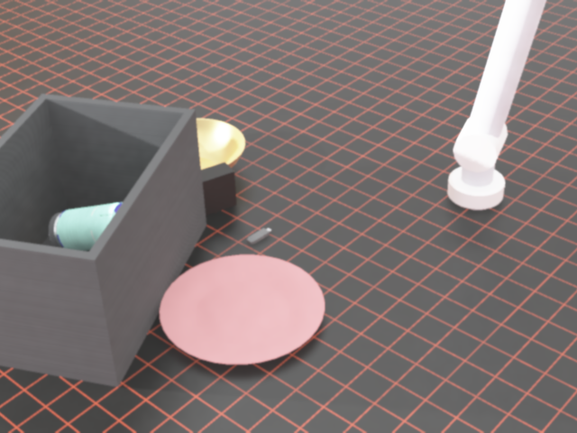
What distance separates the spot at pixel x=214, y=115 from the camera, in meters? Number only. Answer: 1.89
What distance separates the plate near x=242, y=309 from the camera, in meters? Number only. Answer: 1.41
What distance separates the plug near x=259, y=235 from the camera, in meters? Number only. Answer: 1.55
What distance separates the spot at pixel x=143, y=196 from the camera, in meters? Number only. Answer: 1.30
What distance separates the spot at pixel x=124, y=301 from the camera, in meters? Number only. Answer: 1.28
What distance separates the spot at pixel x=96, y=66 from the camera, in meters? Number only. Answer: 2.08
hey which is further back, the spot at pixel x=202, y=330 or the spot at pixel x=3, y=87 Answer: spot at pixel x=3, y=87
